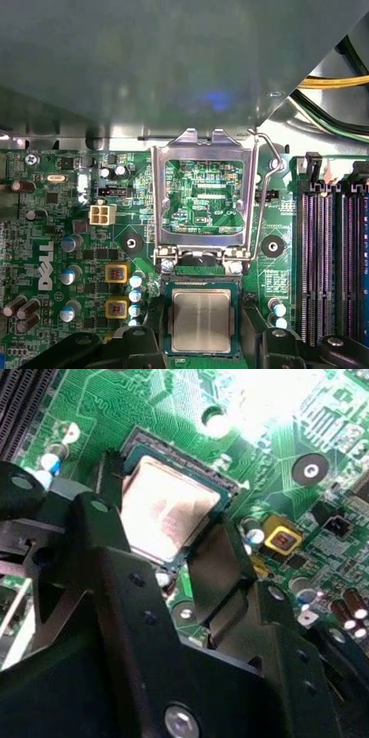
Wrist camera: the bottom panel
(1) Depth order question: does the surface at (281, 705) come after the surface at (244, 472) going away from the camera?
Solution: No
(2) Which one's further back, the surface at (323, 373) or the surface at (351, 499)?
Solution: The surface at (351, 499)
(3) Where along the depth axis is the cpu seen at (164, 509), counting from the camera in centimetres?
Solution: 15.0 cm
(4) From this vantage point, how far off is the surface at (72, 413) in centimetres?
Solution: 13.4 cm
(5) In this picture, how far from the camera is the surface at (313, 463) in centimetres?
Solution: 15.3 cm
